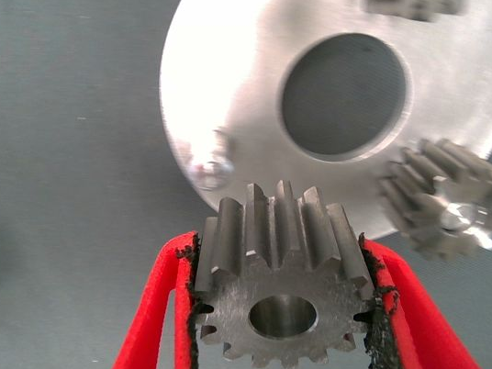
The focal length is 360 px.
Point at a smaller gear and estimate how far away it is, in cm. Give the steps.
Position in the image: (447, 198)
Edge pixels: (414, 246), (477, 156)
Size in pixels = √((477 - 414)² + (246 - 156)²) = 110 px
Real size ≈ 4.0 cm
Depth = focal length · real size / size in pixels = 360 · 4.0 / 110 = 13.1 cm
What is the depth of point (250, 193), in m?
0.090
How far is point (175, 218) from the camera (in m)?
0.164
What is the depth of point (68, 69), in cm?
13.4
